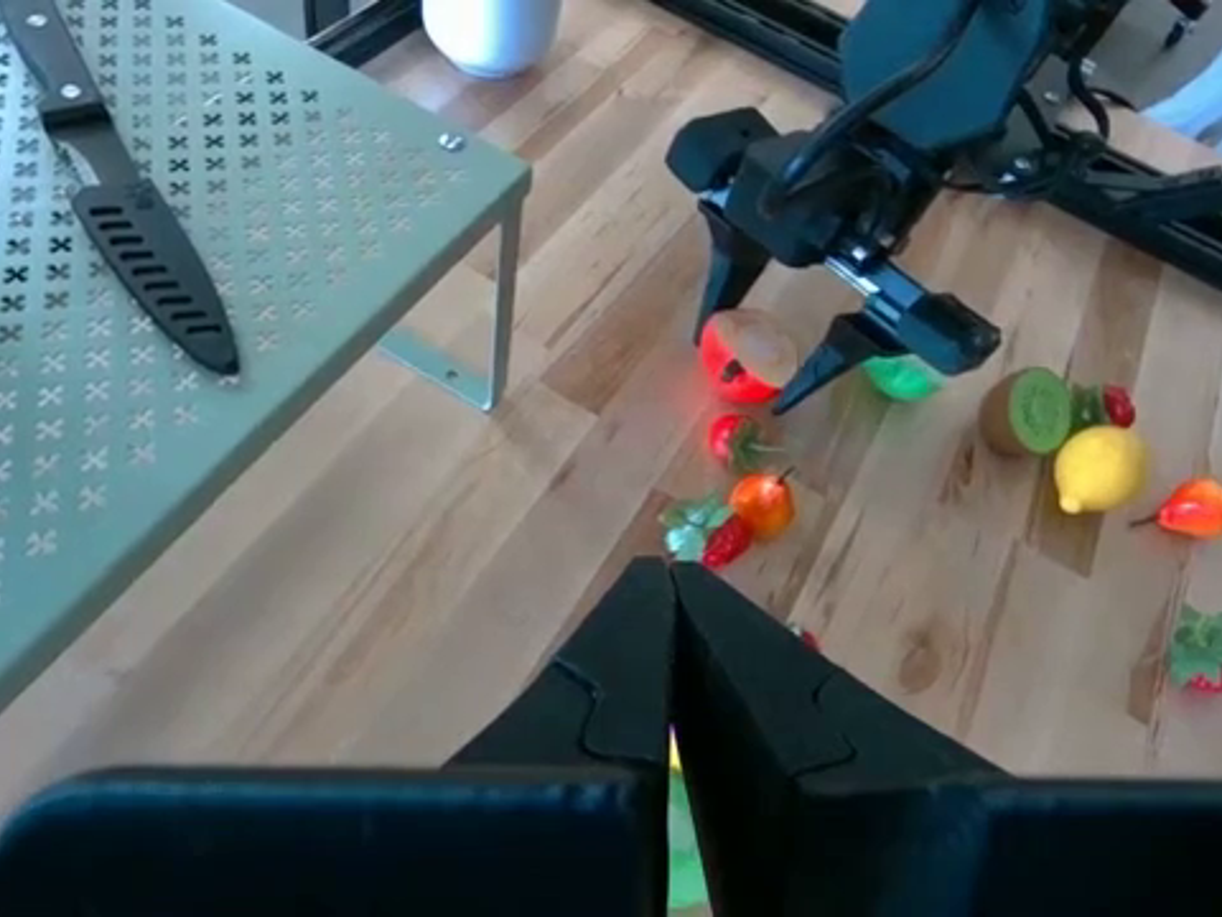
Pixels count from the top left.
To grasp the kiwi at pixel (1024, 419), the gripper must open about 0.047m.
The distance separating the lemon at pixel (1103, 459) and the kiwi at pixel (1024, 419) is roughly 0.043m.
The camera depth at the red fruit at pixel (729, 538) is 0.383m.
